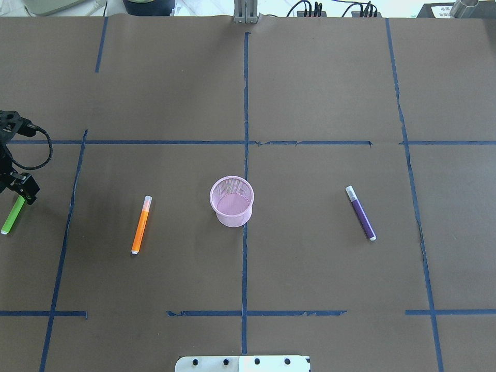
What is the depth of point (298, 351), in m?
0.729
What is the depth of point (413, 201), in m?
0.850
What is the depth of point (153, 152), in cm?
88.7
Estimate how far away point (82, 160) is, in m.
0.876
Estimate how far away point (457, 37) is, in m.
1.024
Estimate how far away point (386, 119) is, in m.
0.931
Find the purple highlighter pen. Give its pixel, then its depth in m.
(360, 213), 0.828 m
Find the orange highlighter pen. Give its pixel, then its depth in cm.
(139, 234), 80.3 cm
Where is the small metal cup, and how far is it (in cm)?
(461, 9), 107.5 cm
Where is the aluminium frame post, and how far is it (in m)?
(245, 11), 0.996 m
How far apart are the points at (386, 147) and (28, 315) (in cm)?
88.9
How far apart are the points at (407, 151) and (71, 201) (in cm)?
81.5
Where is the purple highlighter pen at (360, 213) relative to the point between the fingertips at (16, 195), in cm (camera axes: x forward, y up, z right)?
0.7, -4.2, 78.3
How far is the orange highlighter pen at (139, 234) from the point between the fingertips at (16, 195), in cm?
29.9
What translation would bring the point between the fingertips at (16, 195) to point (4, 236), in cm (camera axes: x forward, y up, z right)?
-1.5, -9.2, -1.7
